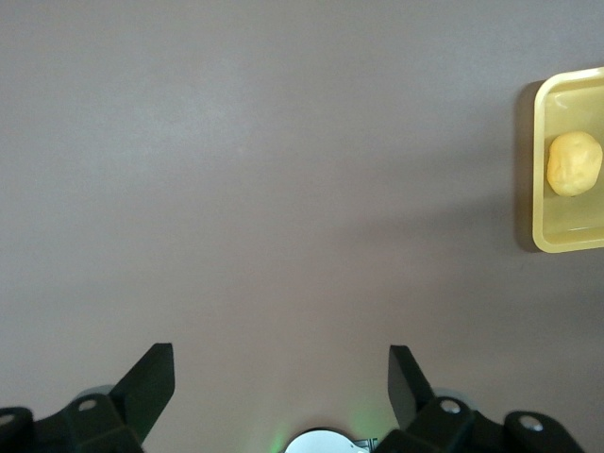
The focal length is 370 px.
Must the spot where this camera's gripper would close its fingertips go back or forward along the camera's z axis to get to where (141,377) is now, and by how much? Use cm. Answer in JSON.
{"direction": "back", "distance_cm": 4.2}

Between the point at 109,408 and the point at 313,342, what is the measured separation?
1.831 ft

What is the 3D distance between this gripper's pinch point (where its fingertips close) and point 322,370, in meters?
0.523

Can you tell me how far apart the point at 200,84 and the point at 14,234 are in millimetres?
407

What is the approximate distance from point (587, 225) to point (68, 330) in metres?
0.896

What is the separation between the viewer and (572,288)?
1.962ft

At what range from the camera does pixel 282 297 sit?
2.033ft

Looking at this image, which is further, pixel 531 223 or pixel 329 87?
pixel 531 223

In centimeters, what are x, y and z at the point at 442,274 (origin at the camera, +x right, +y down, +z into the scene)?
(22.6, 7.2, 60.0)

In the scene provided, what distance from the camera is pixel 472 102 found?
535mm

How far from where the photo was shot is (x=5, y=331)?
655mm

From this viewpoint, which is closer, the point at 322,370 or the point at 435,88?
the point at 435,88

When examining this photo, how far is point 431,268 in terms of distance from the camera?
1.963 ft

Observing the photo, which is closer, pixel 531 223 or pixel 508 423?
pixel 508 423

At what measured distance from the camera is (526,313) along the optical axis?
0.611 metres

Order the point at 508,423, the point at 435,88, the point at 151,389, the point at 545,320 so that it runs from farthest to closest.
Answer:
the point at 545,320, the point at 435,88, the point at 151,389, the point at 508,423

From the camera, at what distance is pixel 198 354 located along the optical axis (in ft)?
2.140

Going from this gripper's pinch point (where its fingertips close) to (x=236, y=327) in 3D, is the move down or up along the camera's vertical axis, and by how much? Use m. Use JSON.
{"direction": "down", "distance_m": 0.107}

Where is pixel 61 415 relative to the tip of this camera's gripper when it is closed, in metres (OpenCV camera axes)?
(-0.058, -0.010, -0.062)

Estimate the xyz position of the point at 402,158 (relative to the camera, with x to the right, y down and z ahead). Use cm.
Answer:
(14.9, -11.0, 55.7)

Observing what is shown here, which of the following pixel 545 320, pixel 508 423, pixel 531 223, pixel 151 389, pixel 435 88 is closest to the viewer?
pixel 508 423

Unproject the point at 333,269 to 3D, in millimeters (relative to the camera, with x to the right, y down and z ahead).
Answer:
(47, 64, 604)

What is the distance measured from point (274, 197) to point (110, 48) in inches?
12.71

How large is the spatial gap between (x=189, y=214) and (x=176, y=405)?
36.8 centimetres

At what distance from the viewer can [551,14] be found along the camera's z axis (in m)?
0.504

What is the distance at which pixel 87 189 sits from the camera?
58.6 cm

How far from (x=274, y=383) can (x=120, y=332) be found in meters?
0.290
